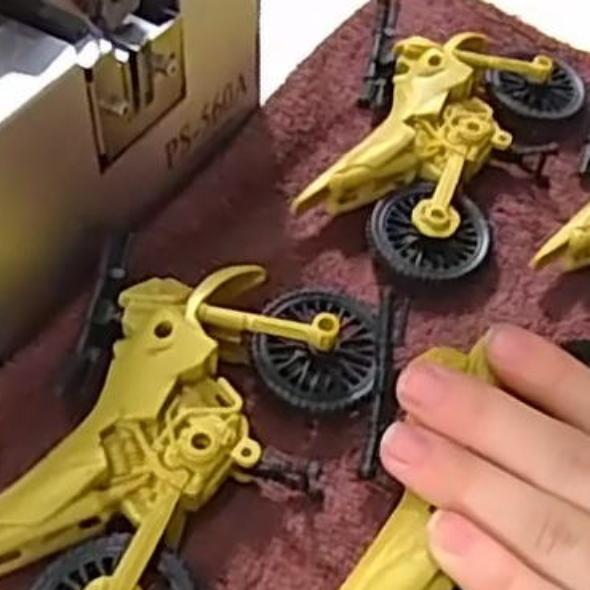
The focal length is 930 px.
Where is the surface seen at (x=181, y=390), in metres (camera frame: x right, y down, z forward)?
(-0.027, 0.023, 0.236)

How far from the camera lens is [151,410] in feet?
0.751

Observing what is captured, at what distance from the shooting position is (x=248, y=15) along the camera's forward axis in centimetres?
28.2

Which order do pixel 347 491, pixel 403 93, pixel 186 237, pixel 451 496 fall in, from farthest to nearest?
1. pixel 403 93
2. pixel 186 237
3. pixel 347 491
4. pixel 451 496

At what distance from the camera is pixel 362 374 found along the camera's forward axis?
0.824 feet

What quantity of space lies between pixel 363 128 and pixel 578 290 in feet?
0.312

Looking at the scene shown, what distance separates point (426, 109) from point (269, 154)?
0.054 metres

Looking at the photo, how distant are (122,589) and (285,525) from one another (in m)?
0.043

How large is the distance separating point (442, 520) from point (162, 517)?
6.3 cm

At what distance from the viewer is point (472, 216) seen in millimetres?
286

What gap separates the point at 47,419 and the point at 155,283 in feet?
0.139

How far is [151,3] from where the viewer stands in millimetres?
245

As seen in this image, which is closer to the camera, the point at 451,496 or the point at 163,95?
the point at 451,496

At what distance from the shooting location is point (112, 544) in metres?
0.217

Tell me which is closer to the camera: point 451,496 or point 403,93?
point 451,496

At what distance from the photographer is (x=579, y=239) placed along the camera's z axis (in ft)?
0.902

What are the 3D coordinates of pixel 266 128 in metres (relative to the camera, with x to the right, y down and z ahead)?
(-0.009, -0.054, 0.306)

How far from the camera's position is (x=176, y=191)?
28.0cm

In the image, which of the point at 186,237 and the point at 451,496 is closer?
the point at 451,496

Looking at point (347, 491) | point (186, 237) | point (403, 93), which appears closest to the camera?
point (347, 491)

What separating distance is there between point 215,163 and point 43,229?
0.176 feet

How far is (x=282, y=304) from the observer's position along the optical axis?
259 mm

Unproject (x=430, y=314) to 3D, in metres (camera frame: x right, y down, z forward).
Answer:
(0.041, 0.006, 0.273)
